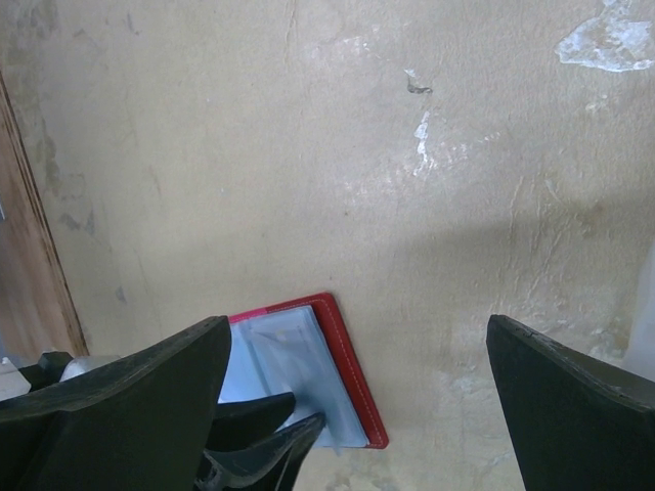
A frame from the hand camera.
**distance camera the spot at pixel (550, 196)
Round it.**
about 18cm

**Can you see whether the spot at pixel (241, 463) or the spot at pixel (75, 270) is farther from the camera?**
the spot at pixel (75, 270)

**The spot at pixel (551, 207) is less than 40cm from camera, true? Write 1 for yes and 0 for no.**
1

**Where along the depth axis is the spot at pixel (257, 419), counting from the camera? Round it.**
about 26cm

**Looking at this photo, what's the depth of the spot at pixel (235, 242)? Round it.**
about 31cm

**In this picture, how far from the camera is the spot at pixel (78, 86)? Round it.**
about 38cm

